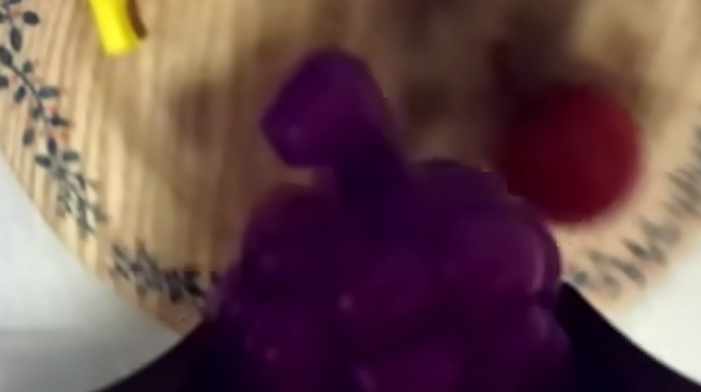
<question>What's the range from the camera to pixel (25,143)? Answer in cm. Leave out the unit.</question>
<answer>19.6</answer>
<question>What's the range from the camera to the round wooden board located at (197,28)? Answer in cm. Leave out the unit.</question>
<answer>18.6</answer>
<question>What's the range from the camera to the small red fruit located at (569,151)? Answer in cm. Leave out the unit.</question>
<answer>16.2</answer>
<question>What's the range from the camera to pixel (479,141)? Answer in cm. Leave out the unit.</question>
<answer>19.7</answer>
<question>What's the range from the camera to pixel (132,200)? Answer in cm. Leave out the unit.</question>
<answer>20.6</answer>
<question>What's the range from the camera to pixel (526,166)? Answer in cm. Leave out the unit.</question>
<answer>17.1</answer>
